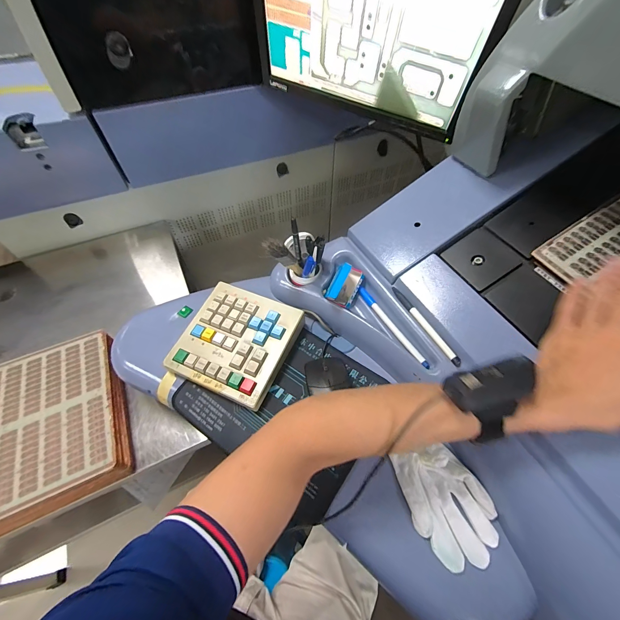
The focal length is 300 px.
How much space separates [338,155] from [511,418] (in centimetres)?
83.0

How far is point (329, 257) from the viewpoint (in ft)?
1.618

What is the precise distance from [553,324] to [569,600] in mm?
262

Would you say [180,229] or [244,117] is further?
[180,229]

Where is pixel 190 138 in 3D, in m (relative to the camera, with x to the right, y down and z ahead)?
(-0.265, -0.382, 0.663)

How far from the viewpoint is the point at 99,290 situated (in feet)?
2.203

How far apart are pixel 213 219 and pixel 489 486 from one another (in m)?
0.866

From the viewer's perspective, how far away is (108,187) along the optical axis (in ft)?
2.121

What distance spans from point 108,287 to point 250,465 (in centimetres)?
63.1

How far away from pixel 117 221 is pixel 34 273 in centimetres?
22.6

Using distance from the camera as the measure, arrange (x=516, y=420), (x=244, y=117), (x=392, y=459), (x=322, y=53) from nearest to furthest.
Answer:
1. (x=516, y=420)
2. (x=392, y=459)
3. (x=322, y=53)
4. (x=244, y=117)

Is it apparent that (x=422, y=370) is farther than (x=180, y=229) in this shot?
No

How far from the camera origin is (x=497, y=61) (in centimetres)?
35.0

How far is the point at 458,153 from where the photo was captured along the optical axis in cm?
46.3

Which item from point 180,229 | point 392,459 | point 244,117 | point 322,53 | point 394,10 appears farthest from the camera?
point 180,229

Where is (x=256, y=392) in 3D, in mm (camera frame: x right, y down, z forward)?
(-72, 110, 400)

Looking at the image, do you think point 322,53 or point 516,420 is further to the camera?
point 322,53

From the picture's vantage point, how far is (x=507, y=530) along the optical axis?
327 mm

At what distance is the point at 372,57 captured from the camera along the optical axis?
462mm

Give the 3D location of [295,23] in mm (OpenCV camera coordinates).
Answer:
(-23, -453, 473)

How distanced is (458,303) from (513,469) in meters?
0.198

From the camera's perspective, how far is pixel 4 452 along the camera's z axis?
44.0 cm

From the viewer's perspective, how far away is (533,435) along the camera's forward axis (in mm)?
307
